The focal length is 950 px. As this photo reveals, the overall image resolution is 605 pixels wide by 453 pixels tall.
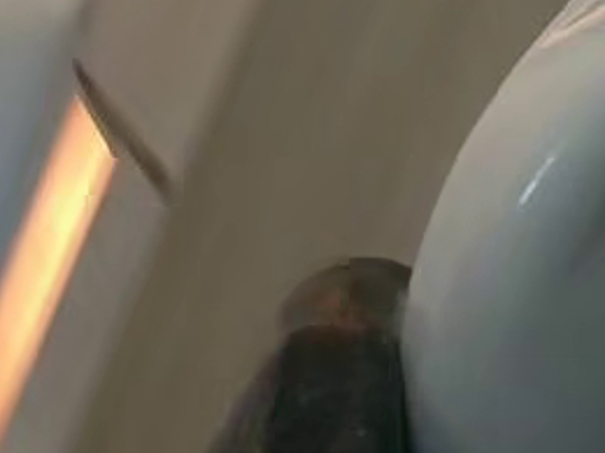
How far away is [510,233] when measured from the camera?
0.063 meters

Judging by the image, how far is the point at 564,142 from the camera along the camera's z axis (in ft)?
0.204

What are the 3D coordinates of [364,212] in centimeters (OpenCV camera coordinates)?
(6.0, -1.4, 90.2)

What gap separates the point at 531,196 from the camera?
6.2cm

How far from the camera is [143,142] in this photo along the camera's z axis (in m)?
1.044

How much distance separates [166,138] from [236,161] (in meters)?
0.126

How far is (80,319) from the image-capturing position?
101.9cm

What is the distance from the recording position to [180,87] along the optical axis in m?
0.980

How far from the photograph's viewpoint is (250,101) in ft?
2.802

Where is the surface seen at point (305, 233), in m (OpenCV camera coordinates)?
(0.004, 0.006, 0.895)

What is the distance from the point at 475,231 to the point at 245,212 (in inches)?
32.04

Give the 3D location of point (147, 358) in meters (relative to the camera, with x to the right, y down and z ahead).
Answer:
(-0.144, 0.124, 0.889)

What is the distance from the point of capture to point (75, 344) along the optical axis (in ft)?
3.260

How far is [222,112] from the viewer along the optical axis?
85.0 centimetres
